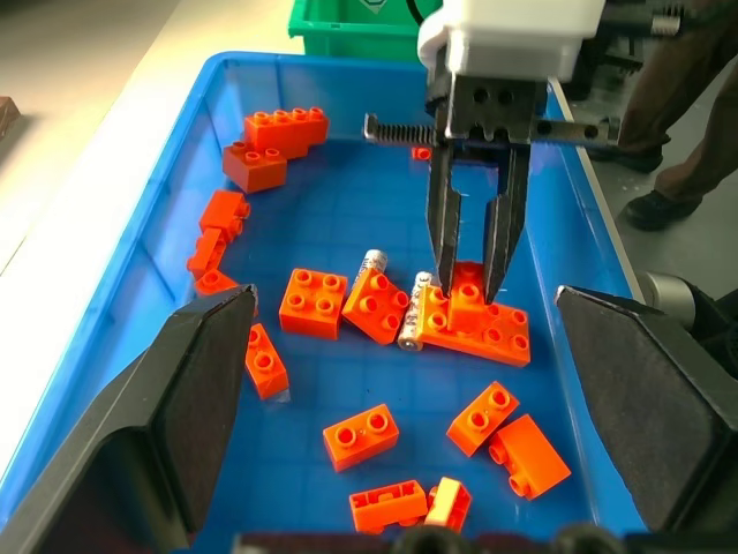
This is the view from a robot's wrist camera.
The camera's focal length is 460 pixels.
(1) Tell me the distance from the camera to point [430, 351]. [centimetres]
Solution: Around 22.5 cm.
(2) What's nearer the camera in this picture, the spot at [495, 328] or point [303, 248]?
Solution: The spot at [495, 328].
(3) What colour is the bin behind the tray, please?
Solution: Green
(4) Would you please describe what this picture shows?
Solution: A robotic gripper reaches into a blue tray holding scattered orange toy bricks and a couple of batteries, with the dark jaws of another gripper at the sides and a person's legs in the background.
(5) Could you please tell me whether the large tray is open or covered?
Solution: Open
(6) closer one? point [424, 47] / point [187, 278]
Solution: Point [424, 47].
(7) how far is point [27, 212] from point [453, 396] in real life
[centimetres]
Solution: Around 27.6 cm.
